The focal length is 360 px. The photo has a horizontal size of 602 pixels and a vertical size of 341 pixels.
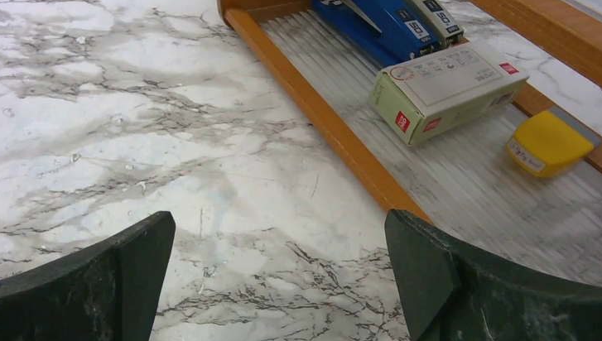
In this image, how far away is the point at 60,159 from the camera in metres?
0.256

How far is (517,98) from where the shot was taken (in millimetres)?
319

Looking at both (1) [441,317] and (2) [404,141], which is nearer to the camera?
(1) [441,317]

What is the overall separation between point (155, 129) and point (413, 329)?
23.8 centimetres

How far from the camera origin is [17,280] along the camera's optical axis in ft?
0.252

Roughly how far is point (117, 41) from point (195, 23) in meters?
0.078

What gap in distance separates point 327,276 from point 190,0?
34.2 centimetres

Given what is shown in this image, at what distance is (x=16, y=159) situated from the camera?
25.3cm

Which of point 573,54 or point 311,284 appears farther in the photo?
point 311,284

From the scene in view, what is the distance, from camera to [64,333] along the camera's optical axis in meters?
0.076

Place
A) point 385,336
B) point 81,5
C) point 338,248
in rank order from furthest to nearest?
point 81,5, point 338,248, point 385,336

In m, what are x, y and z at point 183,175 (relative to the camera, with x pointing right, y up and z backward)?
(-0.085, -0.003, -0.257)

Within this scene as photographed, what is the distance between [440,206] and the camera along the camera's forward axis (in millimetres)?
253

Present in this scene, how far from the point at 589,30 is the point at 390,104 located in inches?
6.40

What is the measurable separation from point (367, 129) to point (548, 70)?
0.225m

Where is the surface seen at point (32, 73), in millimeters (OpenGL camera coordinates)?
(-235, 85, -309)

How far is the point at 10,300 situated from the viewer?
62 millimetres

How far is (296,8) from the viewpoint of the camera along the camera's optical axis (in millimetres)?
385

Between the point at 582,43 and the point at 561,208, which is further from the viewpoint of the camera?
the point at 561,208

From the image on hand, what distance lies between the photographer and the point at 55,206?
234 millimetres

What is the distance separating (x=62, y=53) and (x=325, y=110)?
0.253m

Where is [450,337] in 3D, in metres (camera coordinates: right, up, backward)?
(0.038, -0.042, -0.091)

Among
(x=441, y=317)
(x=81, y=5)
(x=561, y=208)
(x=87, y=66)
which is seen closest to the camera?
(x=441, y=317)
